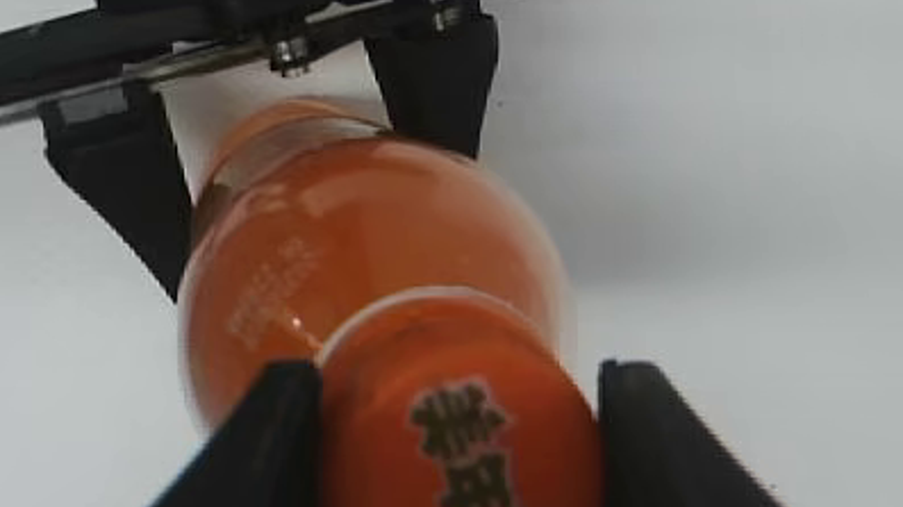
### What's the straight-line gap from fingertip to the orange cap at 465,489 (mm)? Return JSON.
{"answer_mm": 13}

